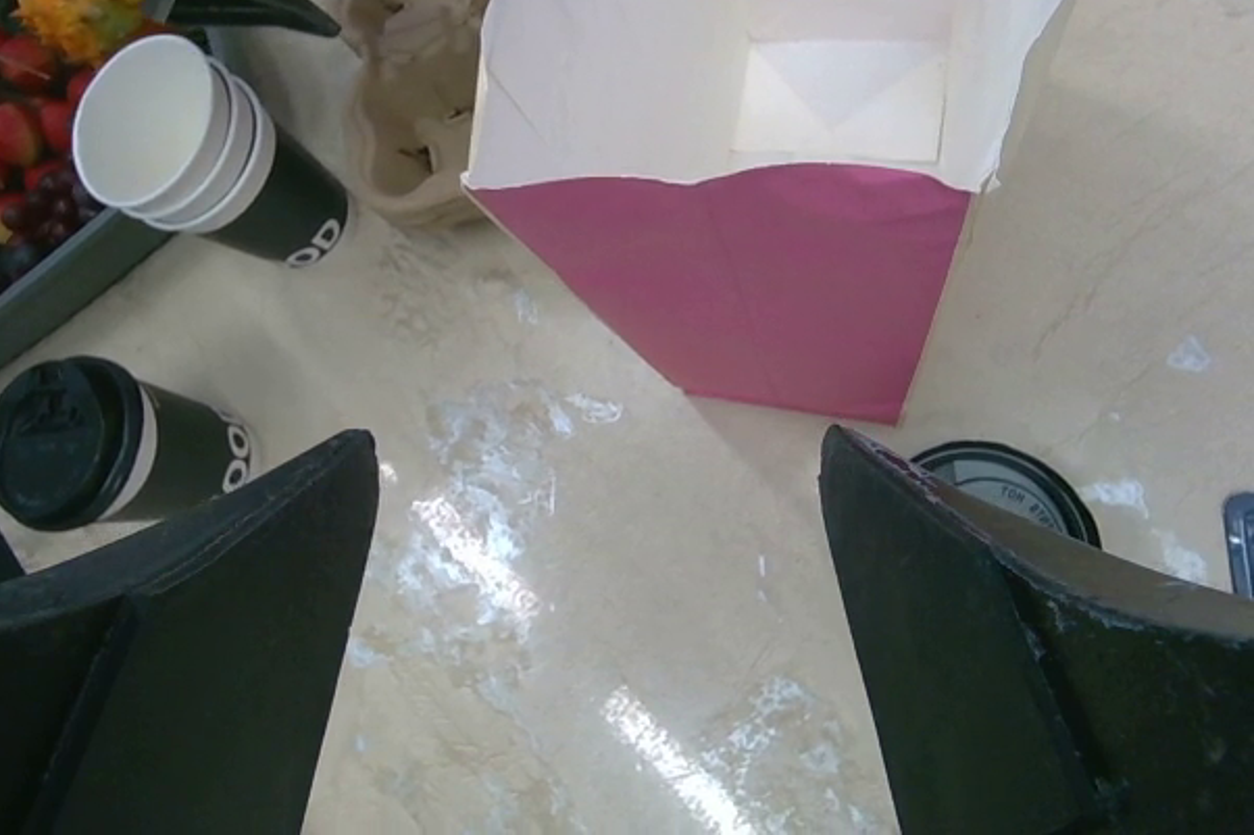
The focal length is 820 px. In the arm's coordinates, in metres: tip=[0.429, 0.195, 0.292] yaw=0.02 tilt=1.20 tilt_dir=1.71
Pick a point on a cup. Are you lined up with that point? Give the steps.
Cup: at (94, 444)
Spot straight below the gripper: (760, 550)
Error right in the picture ~ -0.296 m
Error up in the picture ~ 0.044 m
Picture right, in the arm's axes = (cos(yaw), sin(yaw)) = (cos(0.02), sin(0.02)) = (1.000, 0.020)
Picture up, in the arm's axes = (-sin(yaw), cos(yaw)) = (-0.020, 1.000)
Move = error right * picture right + error up * picture up = -0.296 * (1.000, 0.020) + 0.044 * (-0.020, 1.000) = (-0.297, 0.038) m
Goal = tip + move = (0.429, 0.195) + (-0.297, 0.038) = (0.132, 0.233) m
Distance to move = sqrt((-0.297)**2 + 0.038**2) = 0.299 m
Lined up (within 0.02 m)? 0.299 >= 0.02, so no
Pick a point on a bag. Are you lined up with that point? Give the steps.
Bag: at (765, 48)
Spot straight below the gripper: (760, 550)
Error right in the picture ~ 0.020 m
Error up in the picture ~ 0.276 m
Picture right, in the arm's axes = (cos(yaw), sin(yaw)) = (cos(0.02), sin(0.02)) = (1.000, 0.020)
Picture up, in the arm's axes = (-sin(yaw), cos(yaw)) = (-0.020, 1.000)
Move = error right * picture right + error up * picture up = 0.020 * (1.000, 0.020) + 0.276 * (-0.020, 1.000) = (0.014, 0.276) m
Goal = tip + move = (0.429, 0.195) + (0.014, 0.276) = (0.443, 0.471) m
Distance to move = sqrt(0.014**2 + 0.276**2) = 0.276 m
Lined up (within 0.02 m)? 0.276 >= 0.02, so no
